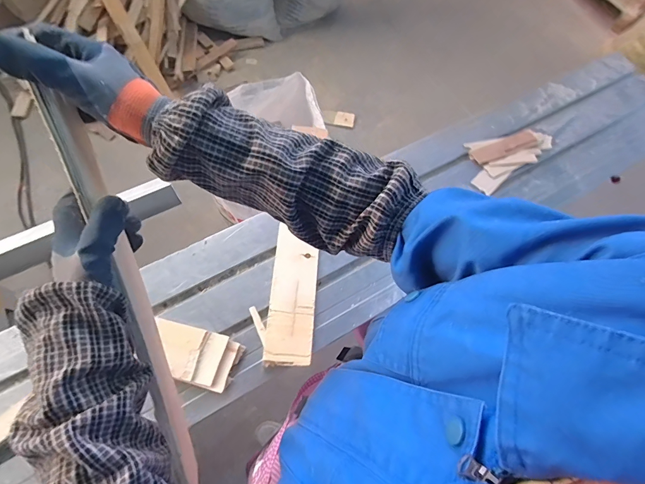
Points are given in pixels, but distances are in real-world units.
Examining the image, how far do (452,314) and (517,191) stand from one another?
0.768 metres

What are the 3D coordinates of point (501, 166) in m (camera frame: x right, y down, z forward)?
(0.449, -0.190, 0.884)

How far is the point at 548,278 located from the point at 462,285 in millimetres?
57

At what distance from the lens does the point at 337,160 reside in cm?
34.0

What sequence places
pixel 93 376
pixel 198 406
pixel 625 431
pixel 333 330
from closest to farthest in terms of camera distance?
1. pixel 625 431
2. pixel 93 376
3. pixel 198 406
4. pixel 333 330

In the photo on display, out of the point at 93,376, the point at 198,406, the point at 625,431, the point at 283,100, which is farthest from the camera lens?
the point at 283,100

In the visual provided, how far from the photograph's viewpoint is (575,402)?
13.1cm

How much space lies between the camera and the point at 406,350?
261mm

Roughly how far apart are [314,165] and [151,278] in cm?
51.2

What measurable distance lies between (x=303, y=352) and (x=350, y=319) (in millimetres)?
114

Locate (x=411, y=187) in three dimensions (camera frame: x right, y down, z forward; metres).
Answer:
(0.088, -0.054, 0.348)

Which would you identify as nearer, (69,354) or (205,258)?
(69,354)

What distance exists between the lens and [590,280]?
21.2cm

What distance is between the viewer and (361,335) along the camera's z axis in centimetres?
69.2

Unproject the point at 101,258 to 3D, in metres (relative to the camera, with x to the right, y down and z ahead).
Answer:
(-0.194, 0.015, 0.309)

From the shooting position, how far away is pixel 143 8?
1698 mm

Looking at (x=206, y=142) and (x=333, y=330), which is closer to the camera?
(x=206, y=142)

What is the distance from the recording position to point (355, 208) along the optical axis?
0.350 m

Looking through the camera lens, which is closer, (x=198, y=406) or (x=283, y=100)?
(x=198, y=406)

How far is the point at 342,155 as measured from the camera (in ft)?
1.124

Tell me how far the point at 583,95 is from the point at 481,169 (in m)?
0.488

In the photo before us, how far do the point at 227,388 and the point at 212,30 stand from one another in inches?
76.76

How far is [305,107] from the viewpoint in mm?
1049
